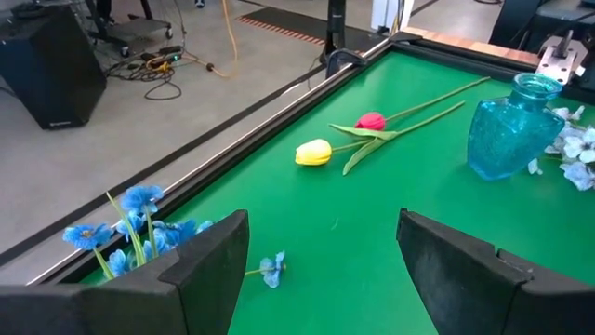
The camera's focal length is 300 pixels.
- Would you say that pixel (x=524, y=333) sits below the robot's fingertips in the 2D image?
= Yes
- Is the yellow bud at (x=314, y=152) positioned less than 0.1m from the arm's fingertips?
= No
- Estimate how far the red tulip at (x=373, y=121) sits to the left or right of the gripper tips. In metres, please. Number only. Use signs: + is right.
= +0.097
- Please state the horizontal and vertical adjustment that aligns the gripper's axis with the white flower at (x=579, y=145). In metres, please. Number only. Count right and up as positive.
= [+0.335, -0.042]
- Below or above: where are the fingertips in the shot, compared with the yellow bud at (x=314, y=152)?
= Below
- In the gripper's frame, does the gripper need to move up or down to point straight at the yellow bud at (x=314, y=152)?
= down
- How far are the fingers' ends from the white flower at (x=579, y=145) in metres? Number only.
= 0.427
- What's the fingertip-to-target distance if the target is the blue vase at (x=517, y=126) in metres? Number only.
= 0.320
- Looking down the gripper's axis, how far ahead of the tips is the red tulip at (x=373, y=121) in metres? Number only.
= 0.349
